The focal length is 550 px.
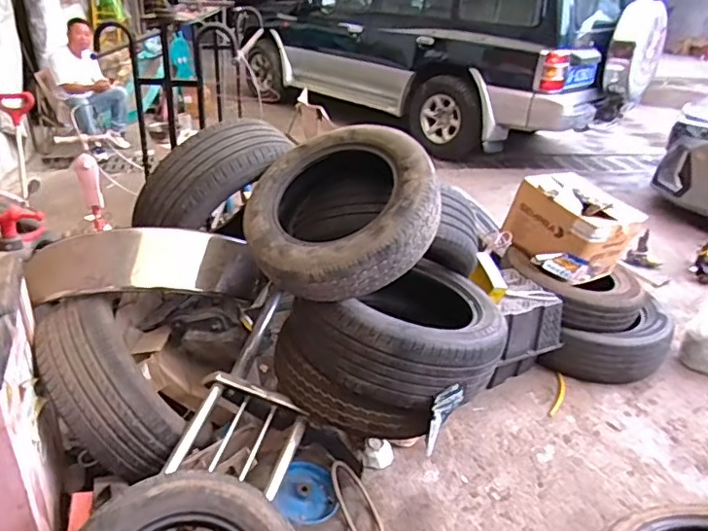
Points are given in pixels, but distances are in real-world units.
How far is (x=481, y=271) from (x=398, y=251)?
30.56 inches

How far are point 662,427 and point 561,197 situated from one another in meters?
1.032

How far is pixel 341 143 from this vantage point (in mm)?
1700

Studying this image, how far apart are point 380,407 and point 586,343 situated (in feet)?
4.277

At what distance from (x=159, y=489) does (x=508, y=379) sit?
1.592m

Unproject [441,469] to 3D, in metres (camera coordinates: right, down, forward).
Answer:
(0.315, 0.741, 2.017)

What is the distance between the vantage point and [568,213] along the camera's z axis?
2430mm

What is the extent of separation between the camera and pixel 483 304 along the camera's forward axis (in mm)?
1868

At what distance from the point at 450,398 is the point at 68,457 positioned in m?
1.379

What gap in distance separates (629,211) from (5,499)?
2.524 metres

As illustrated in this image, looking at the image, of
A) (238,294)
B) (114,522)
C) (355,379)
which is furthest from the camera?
(238,294)

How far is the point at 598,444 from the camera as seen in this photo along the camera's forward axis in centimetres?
217.6

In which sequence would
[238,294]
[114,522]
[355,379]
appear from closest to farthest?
[114,522], [355,379], [238,294]

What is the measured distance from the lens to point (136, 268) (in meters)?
1.737

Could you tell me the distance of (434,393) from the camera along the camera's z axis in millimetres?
1561

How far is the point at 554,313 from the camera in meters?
2.279

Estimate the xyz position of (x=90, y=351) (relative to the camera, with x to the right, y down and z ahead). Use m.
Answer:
(-0.734, 0.240, 1.493)

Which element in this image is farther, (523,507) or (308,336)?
(523,507)

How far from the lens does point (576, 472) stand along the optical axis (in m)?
2.042

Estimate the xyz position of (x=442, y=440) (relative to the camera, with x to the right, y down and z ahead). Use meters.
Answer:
(0.332, 0.662, 2.105)

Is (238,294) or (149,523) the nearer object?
(149,523)

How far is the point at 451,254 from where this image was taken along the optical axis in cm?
189.0

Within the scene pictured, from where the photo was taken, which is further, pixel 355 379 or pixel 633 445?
pixel 633 445
